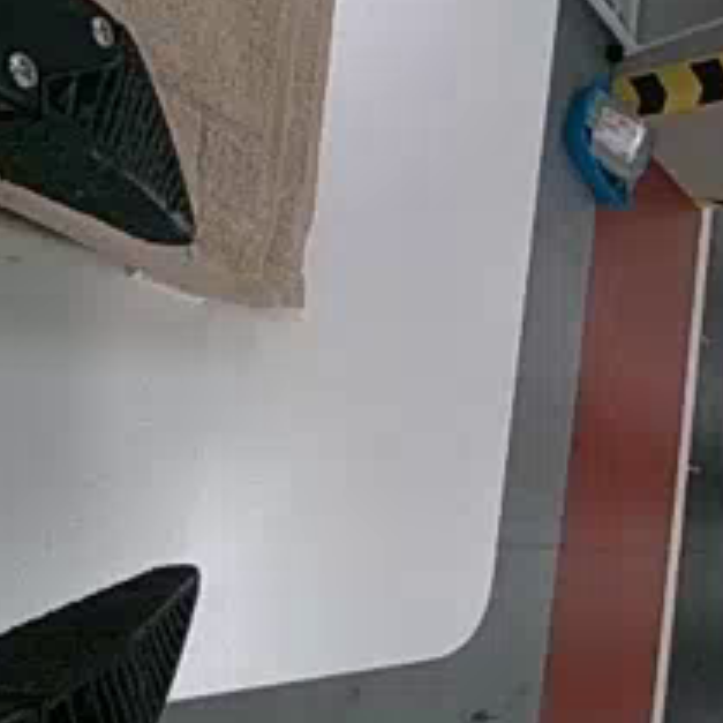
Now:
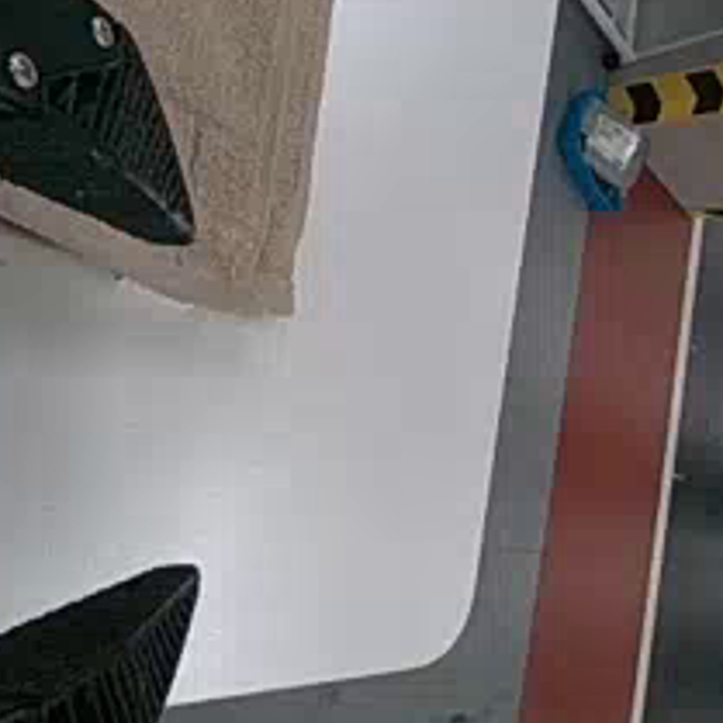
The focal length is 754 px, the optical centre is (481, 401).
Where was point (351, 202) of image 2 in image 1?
[356, 196]
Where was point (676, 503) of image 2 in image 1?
[691, 495]
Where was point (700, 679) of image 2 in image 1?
[721, 672]
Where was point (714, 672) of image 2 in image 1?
out of view
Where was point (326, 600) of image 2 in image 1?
[342, 595]
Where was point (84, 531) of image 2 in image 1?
[99, 529]
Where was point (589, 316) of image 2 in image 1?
[600, 310]
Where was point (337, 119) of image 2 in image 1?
[339, 113]
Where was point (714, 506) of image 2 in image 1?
out of view
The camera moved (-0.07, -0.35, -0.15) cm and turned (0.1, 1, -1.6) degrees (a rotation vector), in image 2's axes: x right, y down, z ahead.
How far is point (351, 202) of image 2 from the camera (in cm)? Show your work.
In image 1: (356, 196)
Lens distortion: small
Corrected for the turn = (356, 196) rotated by (-0.1, -1, 1.6) degrees = (348, 193)
Parallax in y = 193 − 202 = -9 px, too small to triangulate
Depth ≈ 33.6 cm
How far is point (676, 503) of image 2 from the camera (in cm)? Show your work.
In image 1: (691, 495)
Lens distortion: small
Corrected for the turn = (691, 495) rotated by (-0.1, -1, 1.6) degrees = (674, 502)
Parallax in x = 674 − 676 = -2 px, too small to triangulate
Depth ≈ 298.6 cm
